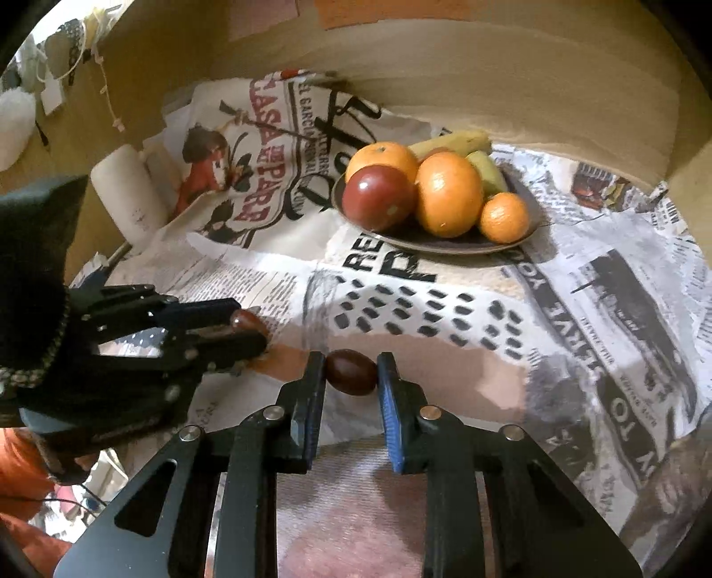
Camera-to-spot at (x=216, y=323) range?
Answer:
166 mm.
The spot at (x=350, y=339) — depth?
Answer:
159 mm.
I want to know how far the spot at (x=237, y=365) is from the camera.
Answer:
153 mm.
Which one is farther, camera-wise: the spot at (x=397, y=62) or the spot at (x=338, y=456)?
Answer:
The spot at (x=397, y=62).
For the spot at (x=178, y=245) and the spot at (x=374, y=398), how much farther from the camera is the first?
Answer:
122 mm.
What's the straight distance from the spot at (x=350, y=339) over to the spot at (x=178, y=245)?
Answer:
222 mm.
Kindly provide the distance between the spot at (x=397, y=62) and the spot at (x=374, y=398).
Answer:
388 mm.
